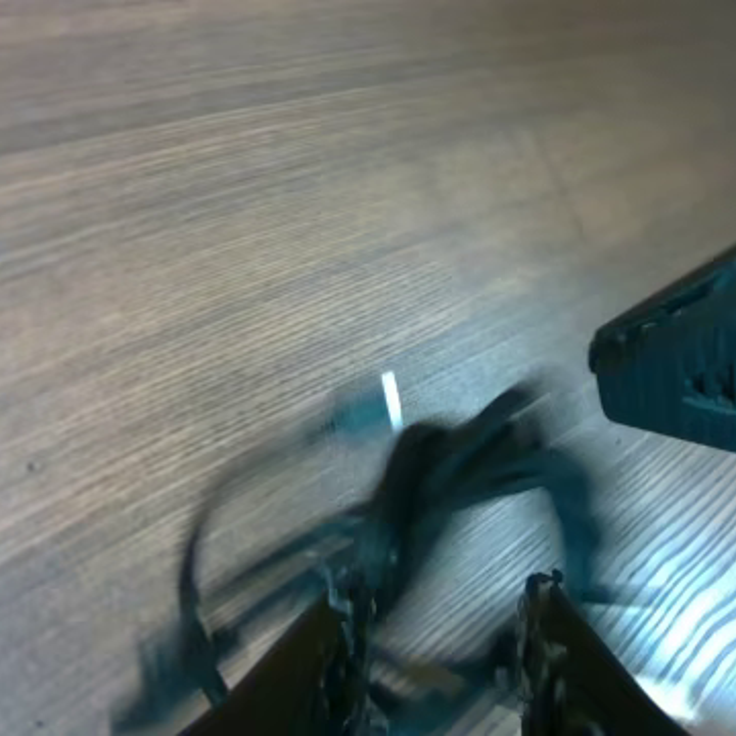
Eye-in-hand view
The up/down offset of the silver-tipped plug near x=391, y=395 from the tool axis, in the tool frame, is 0.09 meters down.
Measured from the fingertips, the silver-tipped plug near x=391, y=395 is 0.25 meters away.
